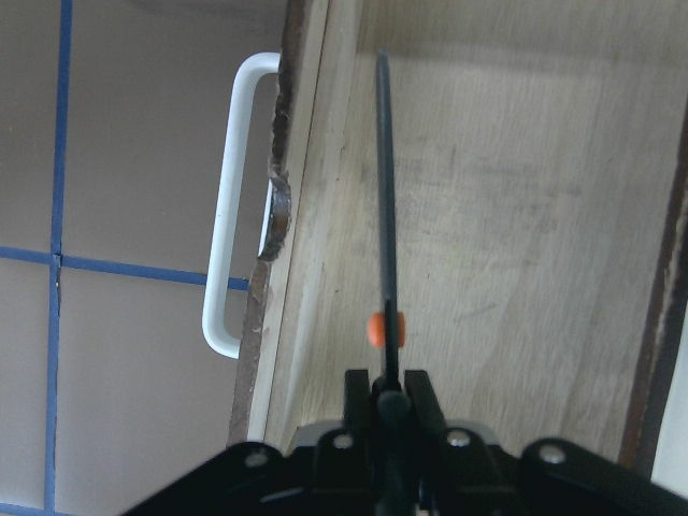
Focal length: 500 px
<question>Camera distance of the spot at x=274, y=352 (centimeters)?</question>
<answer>27.9</answer>
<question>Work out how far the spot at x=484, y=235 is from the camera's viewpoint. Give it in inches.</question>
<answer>11.5</answer>
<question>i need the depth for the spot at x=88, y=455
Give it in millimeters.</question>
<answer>467</answer>
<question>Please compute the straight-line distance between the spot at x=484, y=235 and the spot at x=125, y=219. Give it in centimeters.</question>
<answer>30.8</answer>
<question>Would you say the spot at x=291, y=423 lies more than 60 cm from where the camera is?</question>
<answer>no</answer>
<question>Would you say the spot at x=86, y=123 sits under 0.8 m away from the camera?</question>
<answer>yes</answer>
